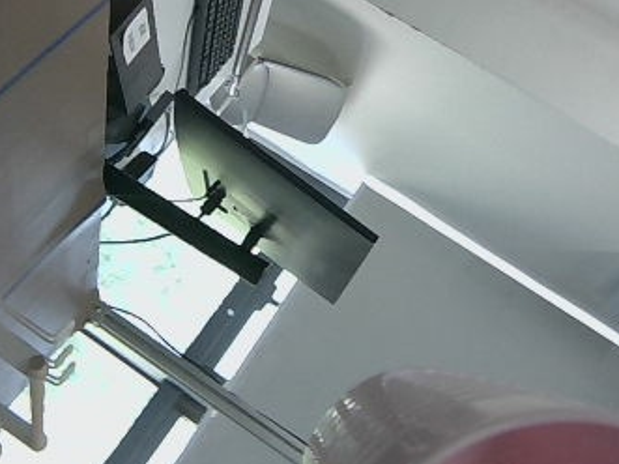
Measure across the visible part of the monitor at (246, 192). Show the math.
True size: about 31.2 cm
Endpoints: (178, 144), (355, 269)
Apparent size = sqrt((355 - 178)^2 + (269 - 144)^2) = 217 px
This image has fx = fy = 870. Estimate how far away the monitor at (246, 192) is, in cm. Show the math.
Depth = focal length * true size / apparent size = 870 * 31.2 / 217 = 125.1 cm
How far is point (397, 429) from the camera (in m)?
0.208
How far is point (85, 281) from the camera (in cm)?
134.1
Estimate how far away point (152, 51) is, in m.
1.147
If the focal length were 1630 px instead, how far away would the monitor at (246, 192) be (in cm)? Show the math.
Depth = focal length * true size / apparent size = 1630 * 31.2 / 217 = 234.4 cm
